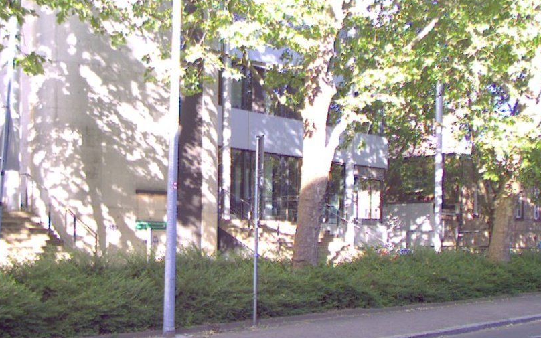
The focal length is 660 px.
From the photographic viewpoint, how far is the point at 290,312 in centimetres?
1238

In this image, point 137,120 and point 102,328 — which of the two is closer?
point 102,328

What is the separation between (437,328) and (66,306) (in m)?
6.63

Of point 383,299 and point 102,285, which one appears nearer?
point 102,285

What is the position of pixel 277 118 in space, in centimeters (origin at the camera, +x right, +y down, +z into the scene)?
(25, -228, 3185)

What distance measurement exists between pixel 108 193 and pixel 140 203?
113 centimetres

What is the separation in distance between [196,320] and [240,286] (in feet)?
4.58

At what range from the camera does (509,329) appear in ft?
42.1

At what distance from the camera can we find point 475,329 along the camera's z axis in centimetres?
1294

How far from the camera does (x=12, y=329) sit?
8.42 meters

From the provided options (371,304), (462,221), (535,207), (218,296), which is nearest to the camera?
(218,296)

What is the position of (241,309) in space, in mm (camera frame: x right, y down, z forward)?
(-512, 2349, 11442)

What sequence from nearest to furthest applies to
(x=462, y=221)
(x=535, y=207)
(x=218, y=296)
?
(x=218, y=296)
(x=462, y=221)
(x=535, y=207)

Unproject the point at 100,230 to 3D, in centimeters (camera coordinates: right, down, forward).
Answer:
(-485, 168, 1855)

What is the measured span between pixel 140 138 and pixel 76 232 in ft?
11.4

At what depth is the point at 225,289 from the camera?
1162 cm

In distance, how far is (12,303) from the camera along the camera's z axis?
27.6 feet

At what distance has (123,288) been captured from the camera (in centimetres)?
1019

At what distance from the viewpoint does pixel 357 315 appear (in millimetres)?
13250

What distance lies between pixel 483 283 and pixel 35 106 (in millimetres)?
13035

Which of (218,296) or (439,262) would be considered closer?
(218,296)

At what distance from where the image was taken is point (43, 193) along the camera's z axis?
59.6 feet

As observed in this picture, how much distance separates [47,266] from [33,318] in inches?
73.8
